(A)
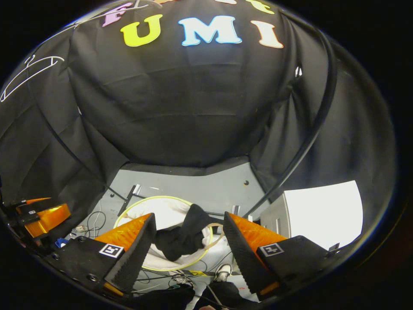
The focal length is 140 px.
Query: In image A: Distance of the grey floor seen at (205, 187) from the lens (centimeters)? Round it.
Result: 106
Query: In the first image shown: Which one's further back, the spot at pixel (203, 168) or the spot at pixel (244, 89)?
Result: spot at pixel (203, 168)
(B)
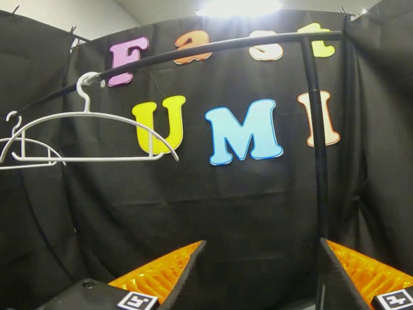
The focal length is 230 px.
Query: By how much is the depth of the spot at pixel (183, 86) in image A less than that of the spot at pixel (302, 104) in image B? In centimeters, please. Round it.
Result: 27
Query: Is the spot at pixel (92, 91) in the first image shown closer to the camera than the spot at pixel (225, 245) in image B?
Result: yes
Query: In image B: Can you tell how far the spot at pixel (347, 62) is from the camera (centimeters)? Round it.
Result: 90
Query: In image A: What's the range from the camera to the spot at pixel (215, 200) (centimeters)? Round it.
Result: 98
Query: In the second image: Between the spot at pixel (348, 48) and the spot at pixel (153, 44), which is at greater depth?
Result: spot at pixel (153, 44)
